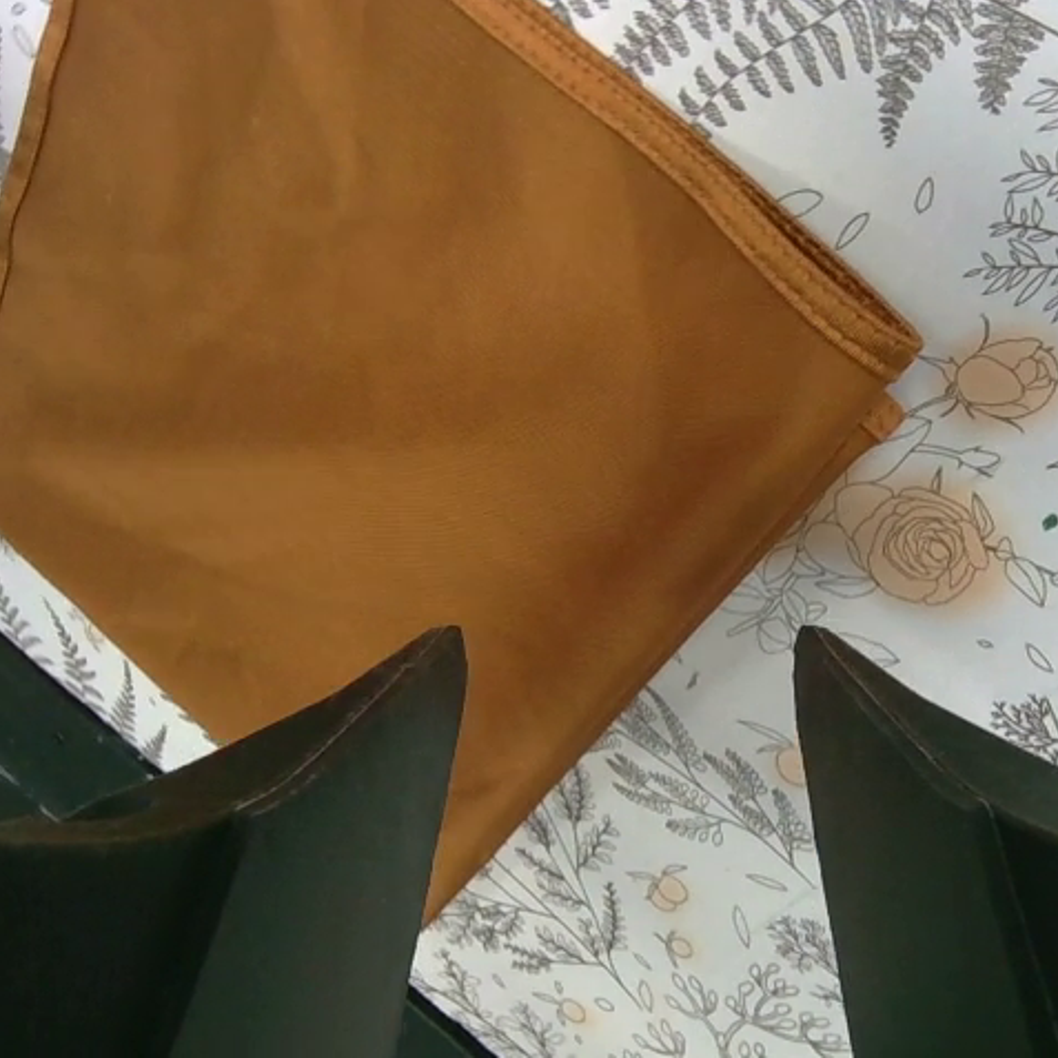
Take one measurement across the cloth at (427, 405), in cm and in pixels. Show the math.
True span ~ 24.2 cm
Endpoints: (43, 45), (679, 641)
Span in pixels = sqrt((679 - 43)**2 + (641 - 45)**2) = 872 px
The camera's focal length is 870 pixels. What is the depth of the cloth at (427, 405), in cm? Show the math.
Distance = focal length * true span / span in pixels = 870 * 24.2 / 872 = 24.1 cm
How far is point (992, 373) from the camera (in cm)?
17.5
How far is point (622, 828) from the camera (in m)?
0.25
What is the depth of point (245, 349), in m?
0.24
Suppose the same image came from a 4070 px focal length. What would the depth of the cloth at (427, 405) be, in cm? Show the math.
Distance = focal length * true span / span in pixels = 4070 * 24.2 / 872 = 113.0 cm
